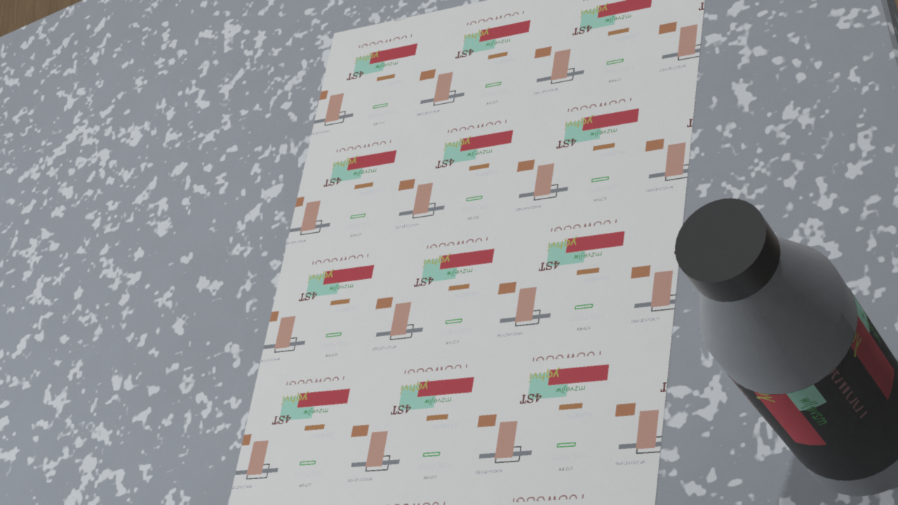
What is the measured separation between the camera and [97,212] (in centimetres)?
92.5

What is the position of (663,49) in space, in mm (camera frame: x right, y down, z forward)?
(98, -93, 784)

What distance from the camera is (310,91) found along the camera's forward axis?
2.917 ft

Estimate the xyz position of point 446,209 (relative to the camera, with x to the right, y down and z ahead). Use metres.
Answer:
(-0.001, -0.020, 0.801)

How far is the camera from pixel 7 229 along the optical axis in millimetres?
956

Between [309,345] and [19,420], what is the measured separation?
0.175 meters

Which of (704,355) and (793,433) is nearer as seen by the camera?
(793,433)

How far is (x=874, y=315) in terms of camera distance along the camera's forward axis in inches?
26.13

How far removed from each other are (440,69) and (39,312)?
0.827 ft

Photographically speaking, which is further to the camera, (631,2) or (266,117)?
(266,117)

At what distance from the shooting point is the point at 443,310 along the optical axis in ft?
2.531

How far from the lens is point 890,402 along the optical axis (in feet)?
1.947

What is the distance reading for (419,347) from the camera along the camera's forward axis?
0.768 m

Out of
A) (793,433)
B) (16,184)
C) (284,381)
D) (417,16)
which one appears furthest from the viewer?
(16,184)

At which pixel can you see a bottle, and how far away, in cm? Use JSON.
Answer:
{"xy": [795, 345], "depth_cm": 54.6}

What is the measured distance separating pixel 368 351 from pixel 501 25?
18.0 cm

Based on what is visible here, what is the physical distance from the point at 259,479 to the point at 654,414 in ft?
0.631

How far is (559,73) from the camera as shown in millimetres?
808
